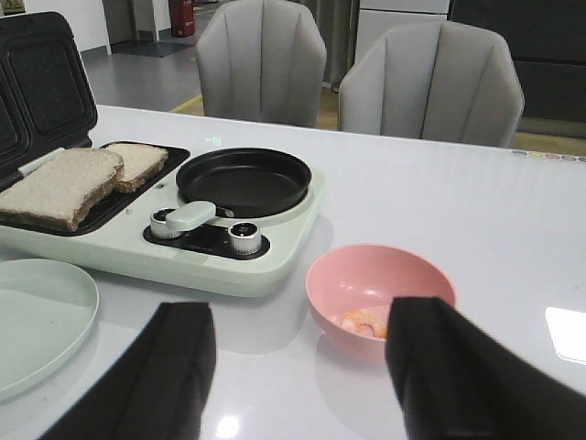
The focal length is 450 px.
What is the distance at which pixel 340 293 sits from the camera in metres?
0.439

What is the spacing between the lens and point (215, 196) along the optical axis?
53.9 cm

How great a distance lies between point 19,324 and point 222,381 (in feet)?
0.663

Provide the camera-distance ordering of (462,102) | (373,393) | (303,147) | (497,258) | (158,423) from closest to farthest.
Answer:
(158,423) → (373,393) → (497,258) → (303,147) → (462,102)

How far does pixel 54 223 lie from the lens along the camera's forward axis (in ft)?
1.514

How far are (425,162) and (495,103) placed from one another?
1.631 feet

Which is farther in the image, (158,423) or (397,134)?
(397,134)

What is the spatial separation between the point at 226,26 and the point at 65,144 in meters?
1.231

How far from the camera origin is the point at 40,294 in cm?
45.9

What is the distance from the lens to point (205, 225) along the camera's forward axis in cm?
47.5

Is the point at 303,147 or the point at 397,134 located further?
the point at 397,134

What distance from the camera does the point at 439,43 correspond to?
1.254 meters

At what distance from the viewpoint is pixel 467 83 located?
3.991 ft

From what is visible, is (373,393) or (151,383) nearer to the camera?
(151,383)

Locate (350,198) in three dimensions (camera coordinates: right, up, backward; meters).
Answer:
(0.088, 0.016, -0.667)

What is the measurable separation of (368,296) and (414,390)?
36.7cm

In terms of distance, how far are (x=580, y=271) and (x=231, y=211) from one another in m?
0.409

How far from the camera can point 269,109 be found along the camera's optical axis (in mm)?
1829

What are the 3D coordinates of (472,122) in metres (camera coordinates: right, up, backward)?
(0.485, 0.233, -1.214)

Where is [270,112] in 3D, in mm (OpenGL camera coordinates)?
(-82, 395, -1834)

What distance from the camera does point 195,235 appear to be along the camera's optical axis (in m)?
0.458

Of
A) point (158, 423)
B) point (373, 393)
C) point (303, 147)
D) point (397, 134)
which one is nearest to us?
point (158, 423)

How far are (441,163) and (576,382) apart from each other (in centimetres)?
45.9
